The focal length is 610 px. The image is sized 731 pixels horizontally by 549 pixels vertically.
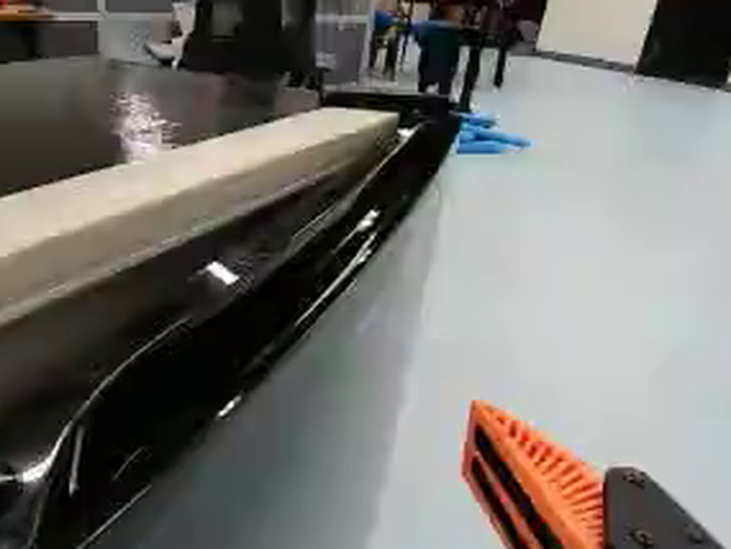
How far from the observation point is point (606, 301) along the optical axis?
85.71 inches

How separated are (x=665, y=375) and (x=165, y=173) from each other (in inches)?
69.95

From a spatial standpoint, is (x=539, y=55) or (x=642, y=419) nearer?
(x=642, y=419)

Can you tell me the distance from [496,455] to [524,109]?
5253 mm

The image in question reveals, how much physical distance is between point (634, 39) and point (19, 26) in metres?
6.553

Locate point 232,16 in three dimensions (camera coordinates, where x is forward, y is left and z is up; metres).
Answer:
(1.861, 0.410, 0.799)

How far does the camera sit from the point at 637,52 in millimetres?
7336

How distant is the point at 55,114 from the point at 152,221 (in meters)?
0.172

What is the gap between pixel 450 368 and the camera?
1638mm

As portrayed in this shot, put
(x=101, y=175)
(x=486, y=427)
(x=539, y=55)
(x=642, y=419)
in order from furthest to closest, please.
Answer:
(x=539, y=55)
(x=642, y=419)
(x=101, y=175)
(x=486, y=427)

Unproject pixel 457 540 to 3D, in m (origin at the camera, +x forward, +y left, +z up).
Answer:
(1.121, -0.151, -0.459)

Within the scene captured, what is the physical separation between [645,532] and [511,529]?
0.037 metres

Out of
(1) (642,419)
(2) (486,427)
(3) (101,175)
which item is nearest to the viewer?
(2) (486,427)

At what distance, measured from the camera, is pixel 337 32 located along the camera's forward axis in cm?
382.5

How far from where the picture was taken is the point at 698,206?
128.34 inches

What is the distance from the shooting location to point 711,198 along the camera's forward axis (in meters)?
3.401

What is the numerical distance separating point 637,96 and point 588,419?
541.4 centimetres

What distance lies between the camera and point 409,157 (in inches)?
16.11

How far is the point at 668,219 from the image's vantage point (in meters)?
3.028

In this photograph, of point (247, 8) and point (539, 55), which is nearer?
point (247, 8)

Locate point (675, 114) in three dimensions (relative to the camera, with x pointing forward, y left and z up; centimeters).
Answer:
(554.6, -236.6, 126.5)

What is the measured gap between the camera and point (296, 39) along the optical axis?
1980mm
